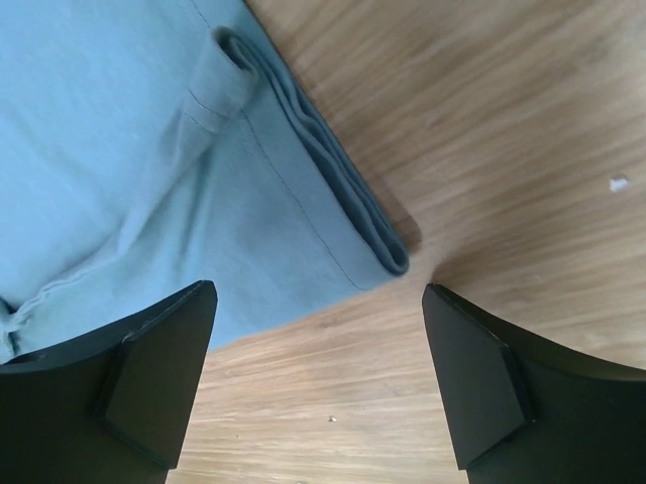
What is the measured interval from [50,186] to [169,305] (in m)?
0.188

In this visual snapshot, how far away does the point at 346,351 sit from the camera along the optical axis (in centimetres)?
19.2

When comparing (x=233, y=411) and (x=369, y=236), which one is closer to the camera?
(x=369, y=236)

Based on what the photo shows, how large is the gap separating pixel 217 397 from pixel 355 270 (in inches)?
7.24

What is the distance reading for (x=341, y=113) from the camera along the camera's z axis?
0.434 feet

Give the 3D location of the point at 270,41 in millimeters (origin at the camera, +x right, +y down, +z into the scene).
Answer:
(-18, -66, 130)

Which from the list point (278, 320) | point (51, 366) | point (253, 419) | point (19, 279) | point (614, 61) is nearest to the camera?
point (51, 366)

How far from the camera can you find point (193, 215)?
189 mm

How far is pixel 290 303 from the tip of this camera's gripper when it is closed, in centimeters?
4.2

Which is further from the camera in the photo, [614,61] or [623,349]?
[623,349]

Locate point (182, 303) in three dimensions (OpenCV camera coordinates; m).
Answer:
(-0.041, 0.018, 0.115)

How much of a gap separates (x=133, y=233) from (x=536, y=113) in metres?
0.195

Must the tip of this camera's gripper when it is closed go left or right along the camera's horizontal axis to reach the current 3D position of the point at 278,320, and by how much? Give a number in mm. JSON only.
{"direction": "left", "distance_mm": 20}

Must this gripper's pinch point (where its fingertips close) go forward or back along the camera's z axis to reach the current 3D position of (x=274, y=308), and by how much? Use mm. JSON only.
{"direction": "forward", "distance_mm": 45}

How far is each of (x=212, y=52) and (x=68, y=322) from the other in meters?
0.298

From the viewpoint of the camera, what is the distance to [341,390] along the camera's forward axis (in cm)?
21.0

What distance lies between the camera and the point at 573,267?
0.122 metres

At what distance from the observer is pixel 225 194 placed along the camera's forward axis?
17.2 centimetres

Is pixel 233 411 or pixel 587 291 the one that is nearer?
pixel 587 291

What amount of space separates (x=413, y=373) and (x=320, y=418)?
0.083 meters

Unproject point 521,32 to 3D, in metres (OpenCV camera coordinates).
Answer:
(0.050, -0.053, 0.099)

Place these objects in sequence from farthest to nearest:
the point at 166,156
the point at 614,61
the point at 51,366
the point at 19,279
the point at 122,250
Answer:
the point at 19,279
the point at 122,250
the point at 166,156
the point at 614,61
the point at 51,366

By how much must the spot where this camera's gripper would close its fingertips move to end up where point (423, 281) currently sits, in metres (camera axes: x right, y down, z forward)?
(0.041, -0.003, 0.002)

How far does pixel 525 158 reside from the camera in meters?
0.113

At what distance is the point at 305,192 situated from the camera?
15.2cm

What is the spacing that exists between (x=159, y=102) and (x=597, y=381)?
0.175m

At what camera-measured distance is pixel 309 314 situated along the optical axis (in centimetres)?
18.7
